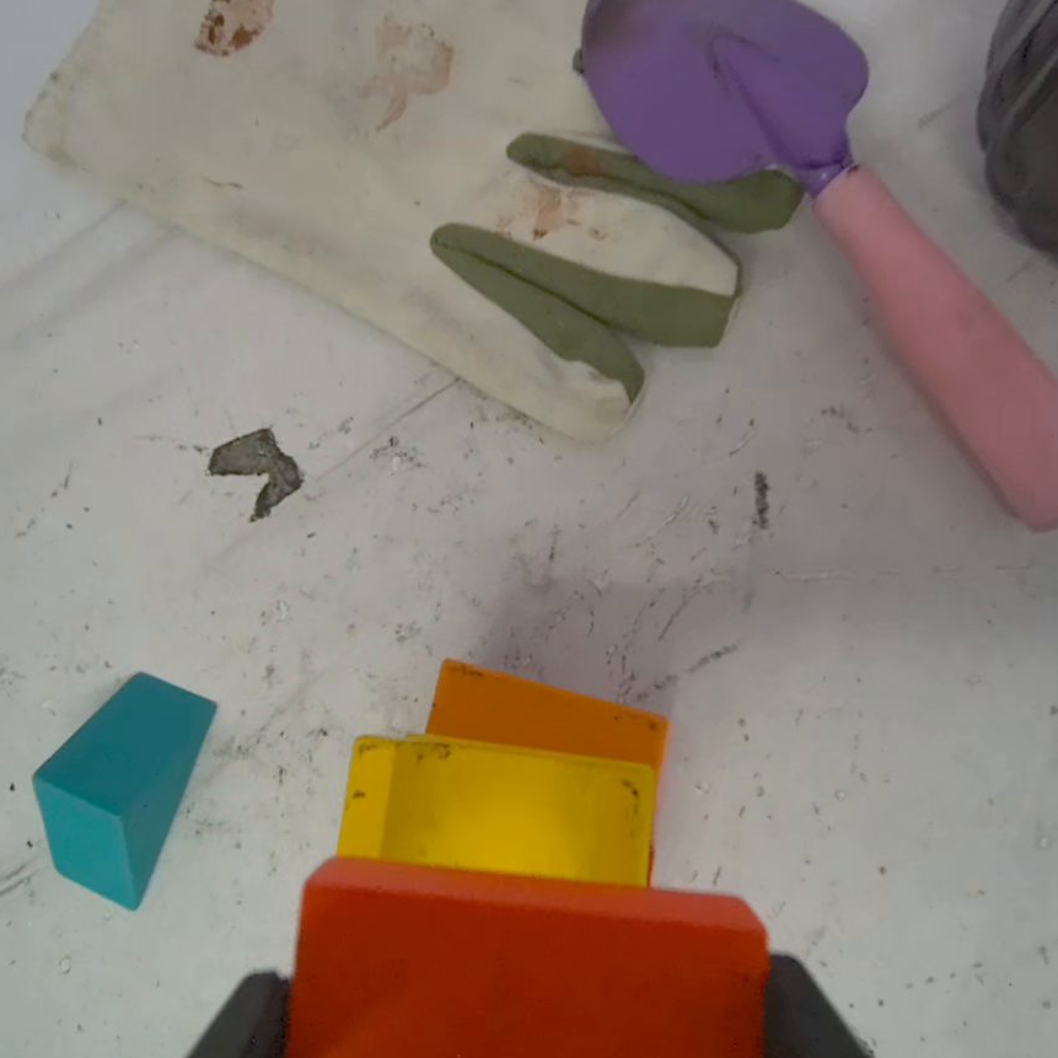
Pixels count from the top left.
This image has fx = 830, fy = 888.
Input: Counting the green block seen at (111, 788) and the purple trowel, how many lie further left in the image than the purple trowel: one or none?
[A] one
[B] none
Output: [A] one
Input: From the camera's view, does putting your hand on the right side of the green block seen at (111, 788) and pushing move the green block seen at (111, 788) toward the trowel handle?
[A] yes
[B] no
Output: [B] no
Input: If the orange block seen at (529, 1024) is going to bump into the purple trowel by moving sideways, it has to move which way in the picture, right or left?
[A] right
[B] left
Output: [A] right
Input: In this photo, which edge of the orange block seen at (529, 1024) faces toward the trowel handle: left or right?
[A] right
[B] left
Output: [A] right
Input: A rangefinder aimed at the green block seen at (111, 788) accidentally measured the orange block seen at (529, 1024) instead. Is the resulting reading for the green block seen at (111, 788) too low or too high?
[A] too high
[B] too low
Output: [B] too low
